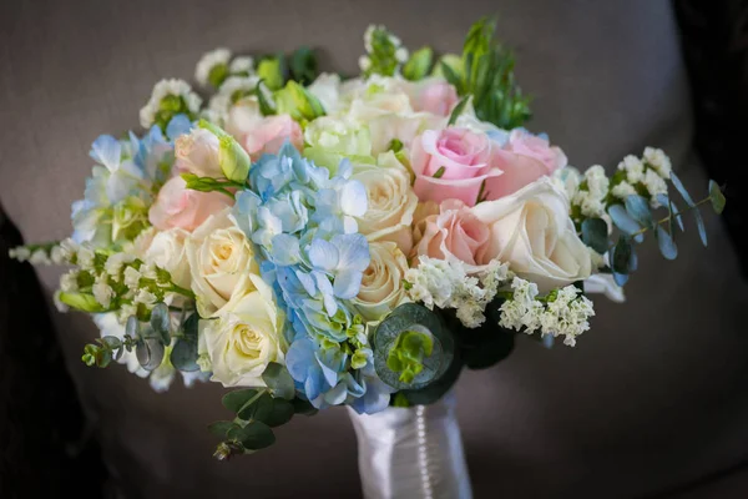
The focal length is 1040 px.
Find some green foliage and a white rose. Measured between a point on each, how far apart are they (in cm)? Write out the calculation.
Green foliage: at (489, 79), depth ≈ 65.1 cm
White rose: at (535, 236), depth ≈ 52.9 cm
Gap across the image ≈ 10.0 cm
Depth gap = 65.1 - 52.9 = 12.2 cm
Total distance = √(gap across the image² + depth gap²) = √(10.0² + 12.2²) = 15.8 cm
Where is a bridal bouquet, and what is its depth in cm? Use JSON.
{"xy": [347, 230], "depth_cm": 51.1}
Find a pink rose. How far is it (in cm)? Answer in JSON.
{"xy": [451, 165], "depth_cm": 53.9}
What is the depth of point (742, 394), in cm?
76.9
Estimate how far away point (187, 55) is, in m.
0.728
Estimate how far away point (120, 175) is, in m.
0.582
